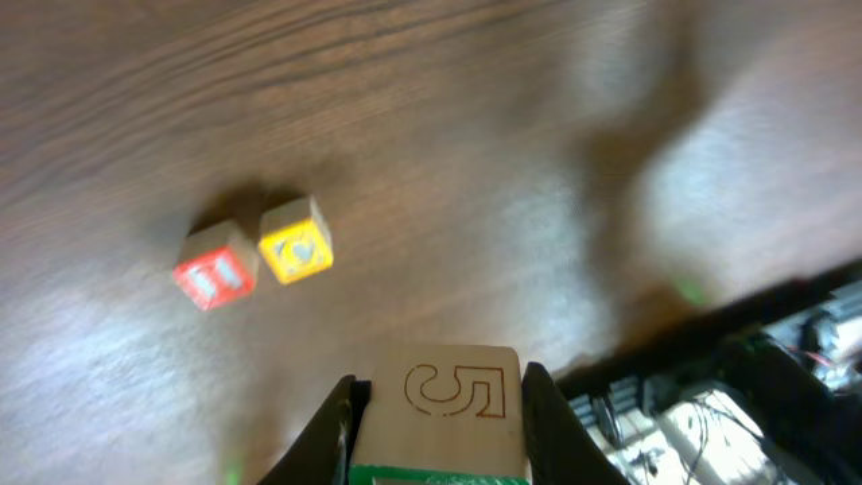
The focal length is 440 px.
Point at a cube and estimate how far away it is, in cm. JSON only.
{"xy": [217, 264], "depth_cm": 21.7}
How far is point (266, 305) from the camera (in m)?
0.275
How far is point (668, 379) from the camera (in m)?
0.399
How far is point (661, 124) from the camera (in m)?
0.275
